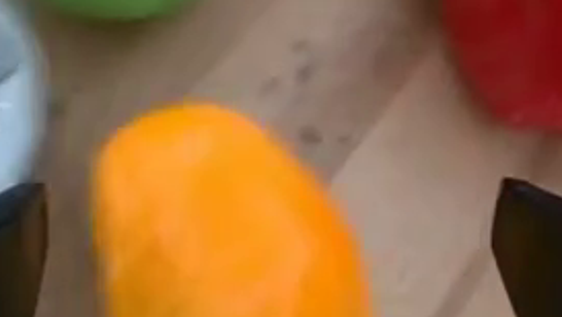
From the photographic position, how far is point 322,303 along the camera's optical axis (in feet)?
0.387

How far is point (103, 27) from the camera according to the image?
0.572ft

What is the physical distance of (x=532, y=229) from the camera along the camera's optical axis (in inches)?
3.91

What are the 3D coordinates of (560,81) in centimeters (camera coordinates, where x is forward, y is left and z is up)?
(16.3, -6.5, 1.8)

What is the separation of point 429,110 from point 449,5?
3.0cm

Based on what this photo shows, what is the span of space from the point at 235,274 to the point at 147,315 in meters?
0.017

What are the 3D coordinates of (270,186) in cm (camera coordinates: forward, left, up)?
(12.3, 0.2, -0.5)

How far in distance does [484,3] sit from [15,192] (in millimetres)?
129

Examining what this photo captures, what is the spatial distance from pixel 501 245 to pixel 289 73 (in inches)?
3.49

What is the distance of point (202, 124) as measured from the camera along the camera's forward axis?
5.01 inches

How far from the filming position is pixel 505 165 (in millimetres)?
190

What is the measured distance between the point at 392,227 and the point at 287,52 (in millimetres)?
54

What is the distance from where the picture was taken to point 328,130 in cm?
18.1

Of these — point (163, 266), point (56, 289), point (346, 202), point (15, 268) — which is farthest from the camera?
point (346, 202)

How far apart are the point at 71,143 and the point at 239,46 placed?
53 mm

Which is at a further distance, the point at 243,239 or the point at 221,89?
the point at 221,89

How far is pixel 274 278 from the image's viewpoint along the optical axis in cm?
11.6

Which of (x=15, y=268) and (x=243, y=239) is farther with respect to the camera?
(x=243, y=239)

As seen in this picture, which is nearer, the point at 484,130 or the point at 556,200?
the point at 556,200

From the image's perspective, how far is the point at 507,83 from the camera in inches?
6.98

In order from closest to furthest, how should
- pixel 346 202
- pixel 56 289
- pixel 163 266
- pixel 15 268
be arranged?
1. pixel 15 268
2. pixel 163 266
3. pixel 56 289
4. pixel 346 202

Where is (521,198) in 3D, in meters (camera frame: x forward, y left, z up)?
(0.103, -0.035, -0.006)

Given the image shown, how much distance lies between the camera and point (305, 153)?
178mm
